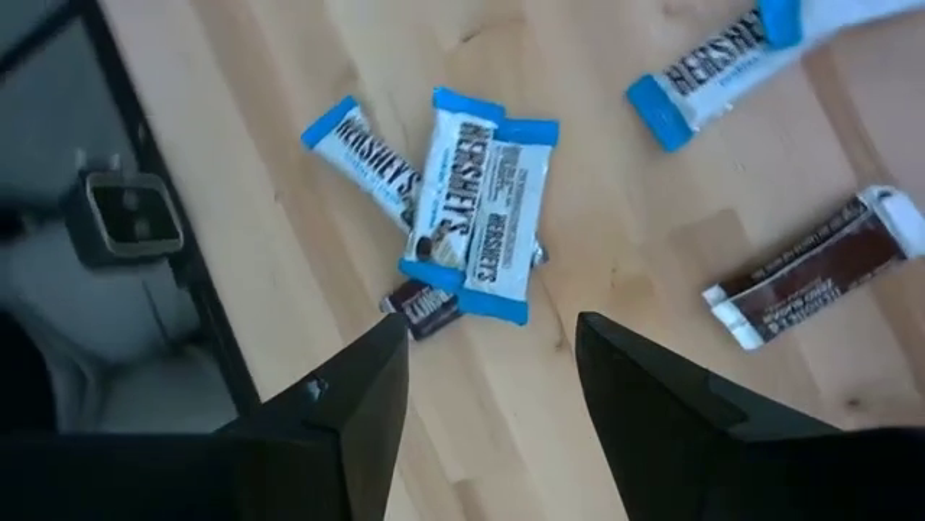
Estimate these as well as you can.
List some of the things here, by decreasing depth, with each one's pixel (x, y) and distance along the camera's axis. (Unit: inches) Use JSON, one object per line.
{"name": "brown candy bar", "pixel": [427, 310], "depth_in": 9.2}
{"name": "brown candy bar", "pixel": [879, 229], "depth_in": 6.9}

